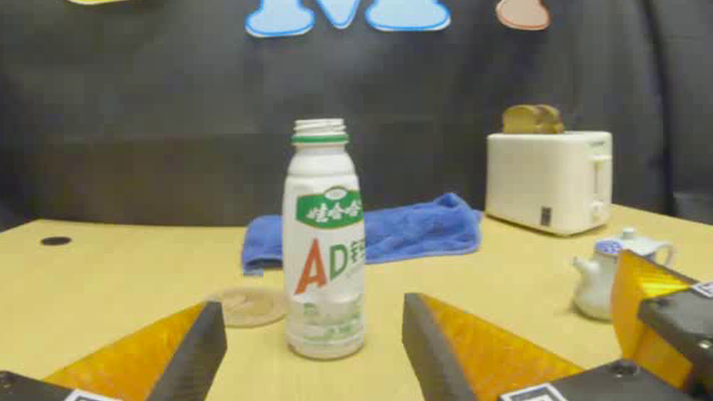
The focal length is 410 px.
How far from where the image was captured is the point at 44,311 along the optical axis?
325 mm

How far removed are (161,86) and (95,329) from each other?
0.489 m

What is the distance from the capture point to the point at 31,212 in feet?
2.088

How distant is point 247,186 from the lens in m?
0.698

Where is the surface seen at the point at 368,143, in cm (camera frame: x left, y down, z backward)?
(-2.3, -11.5, -71.2)

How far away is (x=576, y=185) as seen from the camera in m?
0.540

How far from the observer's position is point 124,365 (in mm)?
94

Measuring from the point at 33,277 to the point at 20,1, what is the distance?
62.1cm

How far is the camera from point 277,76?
65.0 centimetres

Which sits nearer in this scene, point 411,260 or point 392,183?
point 411,260

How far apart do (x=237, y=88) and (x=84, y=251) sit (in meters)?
0.410

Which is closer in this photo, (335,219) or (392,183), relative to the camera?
(335,219)

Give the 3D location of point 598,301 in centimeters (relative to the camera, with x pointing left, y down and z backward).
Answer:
(-22.4, 11.7, -31.3)

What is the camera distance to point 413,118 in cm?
71.7

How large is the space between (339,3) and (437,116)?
29.8 centimetres

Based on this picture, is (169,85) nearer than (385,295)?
No

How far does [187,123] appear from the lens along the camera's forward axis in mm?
644
